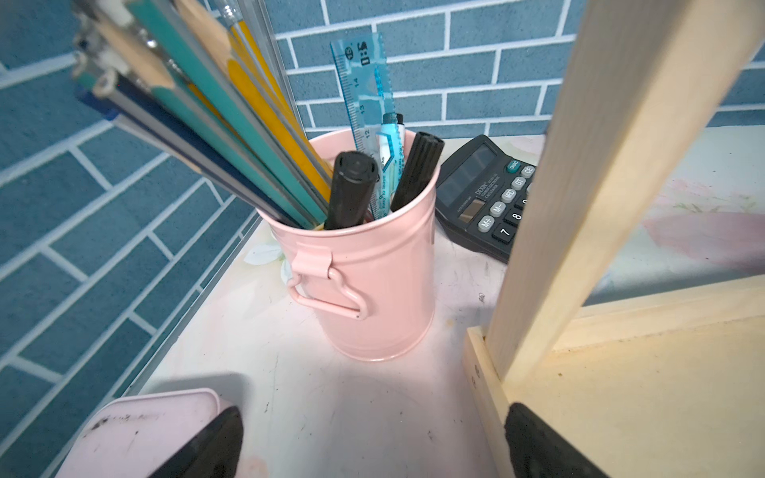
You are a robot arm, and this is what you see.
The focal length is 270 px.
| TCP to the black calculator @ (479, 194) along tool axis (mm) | 178 |
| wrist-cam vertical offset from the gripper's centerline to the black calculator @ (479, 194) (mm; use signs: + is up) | 25 |
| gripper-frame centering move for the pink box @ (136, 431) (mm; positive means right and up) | (-137, -66) |
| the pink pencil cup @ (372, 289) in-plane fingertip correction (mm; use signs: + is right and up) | (-1, 16) |
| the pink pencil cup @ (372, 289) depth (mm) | 130 |
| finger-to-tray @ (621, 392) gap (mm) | 152 |
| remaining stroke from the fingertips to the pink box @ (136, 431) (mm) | 33 |
